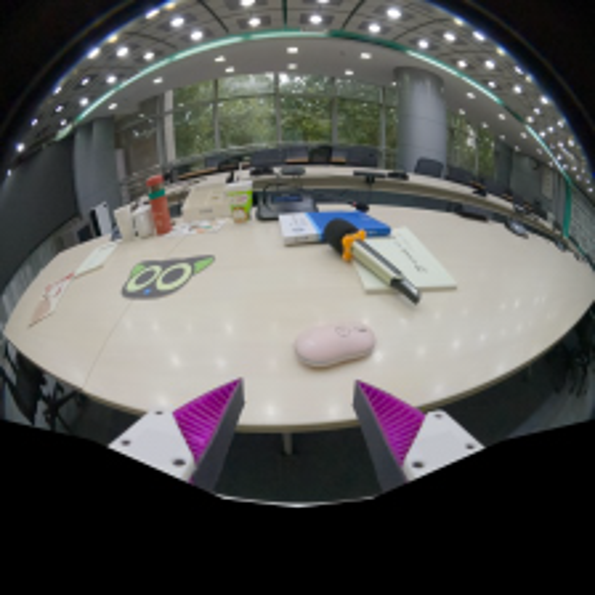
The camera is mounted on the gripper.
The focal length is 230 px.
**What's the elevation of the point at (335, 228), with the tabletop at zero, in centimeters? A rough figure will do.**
6 centimeters

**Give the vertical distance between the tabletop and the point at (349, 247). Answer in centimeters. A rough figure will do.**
4 centimeters

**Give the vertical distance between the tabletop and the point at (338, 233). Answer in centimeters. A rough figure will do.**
6 centimeters

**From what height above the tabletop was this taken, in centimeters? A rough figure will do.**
24 centimeters

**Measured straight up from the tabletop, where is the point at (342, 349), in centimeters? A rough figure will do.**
2 centimeters

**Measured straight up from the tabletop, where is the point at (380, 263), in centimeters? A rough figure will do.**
4 centimeters

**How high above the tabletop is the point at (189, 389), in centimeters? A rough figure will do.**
0 centimeters

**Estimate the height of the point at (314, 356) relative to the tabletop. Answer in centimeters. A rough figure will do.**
2 centimeters

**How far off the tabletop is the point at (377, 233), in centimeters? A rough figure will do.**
2 centimeters

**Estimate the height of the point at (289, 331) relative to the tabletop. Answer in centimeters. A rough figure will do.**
0 centimeters

